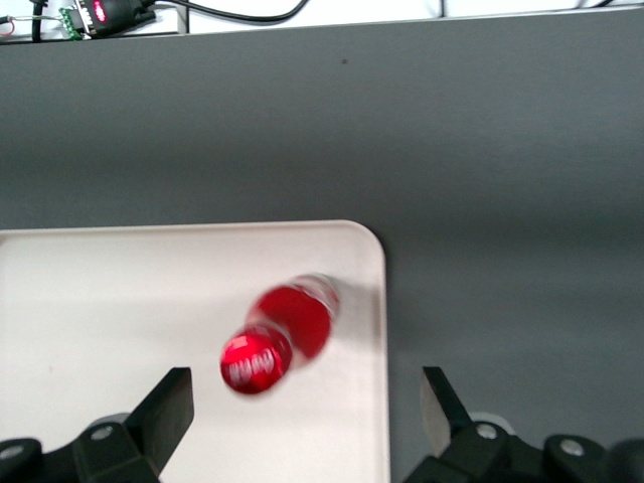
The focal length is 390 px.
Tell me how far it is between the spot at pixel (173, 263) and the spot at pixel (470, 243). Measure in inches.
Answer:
around 10.5 inches
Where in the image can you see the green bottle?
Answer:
no green bottle in this image
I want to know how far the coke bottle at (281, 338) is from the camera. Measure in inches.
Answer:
around 7.8 inches
